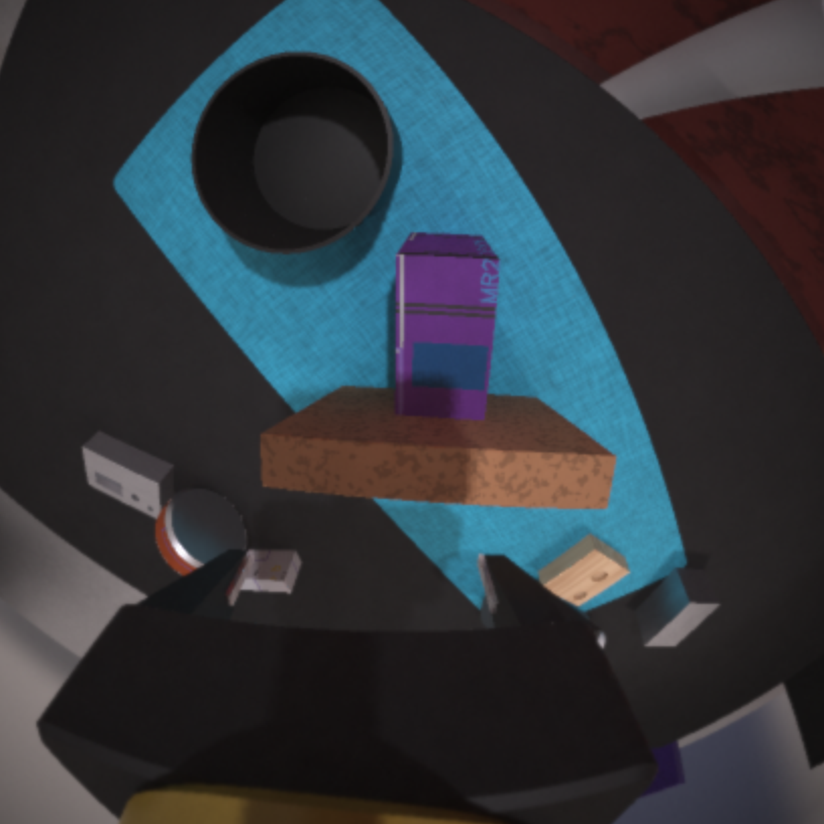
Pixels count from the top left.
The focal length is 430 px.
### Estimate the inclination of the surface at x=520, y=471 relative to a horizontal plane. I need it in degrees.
19 degrees

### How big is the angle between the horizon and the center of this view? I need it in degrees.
60 degrees

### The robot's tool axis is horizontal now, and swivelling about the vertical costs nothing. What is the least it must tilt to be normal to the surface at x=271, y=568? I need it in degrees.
0 degrees

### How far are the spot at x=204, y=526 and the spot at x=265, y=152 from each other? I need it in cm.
30 cm

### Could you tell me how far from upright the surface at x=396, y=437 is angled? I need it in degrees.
17 degrees

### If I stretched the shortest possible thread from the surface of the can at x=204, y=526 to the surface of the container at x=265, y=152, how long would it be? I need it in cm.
25 cm

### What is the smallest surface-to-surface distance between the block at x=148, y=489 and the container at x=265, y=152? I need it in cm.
26 cm

